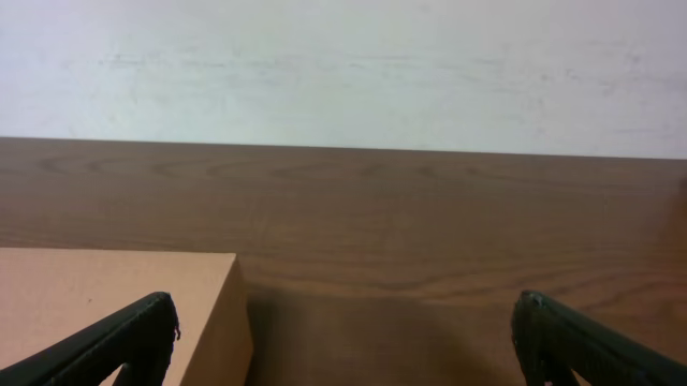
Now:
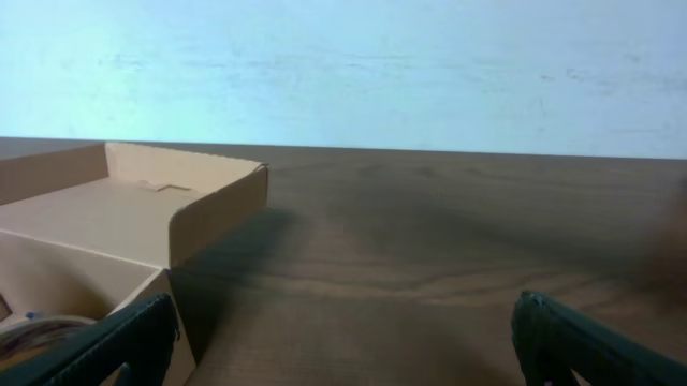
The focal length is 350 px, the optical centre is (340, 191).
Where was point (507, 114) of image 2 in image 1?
[507, 114]
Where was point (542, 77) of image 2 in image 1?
[542, 77]
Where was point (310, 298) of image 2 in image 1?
[310, 298]
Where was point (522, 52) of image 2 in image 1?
[522, 51]
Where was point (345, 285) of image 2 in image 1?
[345, 285]
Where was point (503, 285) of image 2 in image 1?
[504, 285]
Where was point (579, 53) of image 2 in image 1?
[578, 53]
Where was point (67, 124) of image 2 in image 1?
[66, 124]
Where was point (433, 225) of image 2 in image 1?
[433, 225]
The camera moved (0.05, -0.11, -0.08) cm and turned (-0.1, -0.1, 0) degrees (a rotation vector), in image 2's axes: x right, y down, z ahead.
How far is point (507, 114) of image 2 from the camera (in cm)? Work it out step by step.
In image 1: (507, 114)
Lens distortion: small
Corrected for the turn = (507, 114) rotated by (0.1, 0.1, 0) degrees = (508, 113)
Shift in x = 508 - 507 = 1 px, too small to triangulate
Estimated depth ≈ 56.9 cm
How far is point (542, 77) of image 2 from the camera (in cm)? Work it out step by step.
In image 1: (542, 77)
Lens distortion: small
Corrected for the turn = (542, 77) rotated by (0.1, 0.1, 0) degrees = (543, 76)
Shift in x = 543 - 542 = 1 px, too small to triangulate
Estimated depth ≈ 53.7 cm
